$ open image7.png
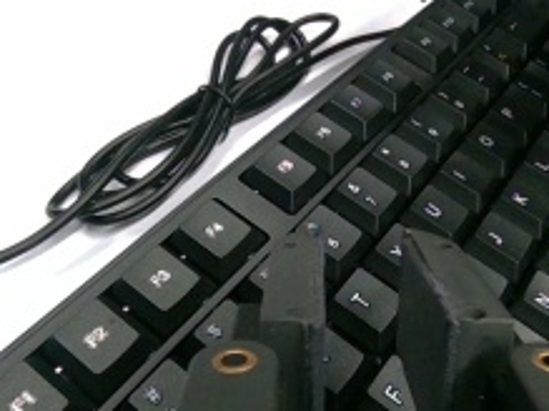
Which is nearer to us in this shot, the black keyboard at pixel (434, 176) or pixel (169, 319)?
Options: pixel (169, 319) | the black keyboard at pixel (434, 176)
pixel (169, 319)
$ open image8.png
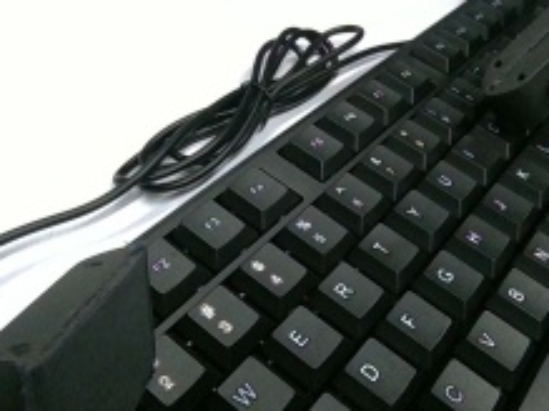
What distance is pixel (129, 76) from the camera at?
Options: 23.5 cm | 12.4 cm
23.5 cm
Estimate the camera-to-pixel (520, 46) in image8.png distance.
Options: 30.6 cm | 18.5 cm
18.5 cm
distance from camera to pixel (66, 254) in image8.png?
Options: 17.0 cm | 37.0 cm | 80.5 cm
17.0 cm
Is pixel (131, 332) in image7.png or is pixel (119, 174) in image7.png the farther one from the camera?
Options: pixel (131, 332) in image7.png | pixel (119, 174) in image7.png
pixel (119, 174) in image7.png
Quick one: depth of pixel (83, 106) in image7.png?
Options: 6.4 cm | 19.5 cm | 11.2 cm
19.5 cm
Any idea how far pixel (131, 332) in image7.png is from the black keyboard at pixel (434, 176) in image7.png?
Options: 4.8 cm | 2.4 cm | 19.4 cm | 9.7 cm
9.7 cm
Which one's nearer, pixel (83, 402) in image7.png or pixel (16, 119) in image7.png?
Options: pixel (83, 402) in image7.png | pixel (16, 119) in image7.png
pixel (83, 402) in image7.png
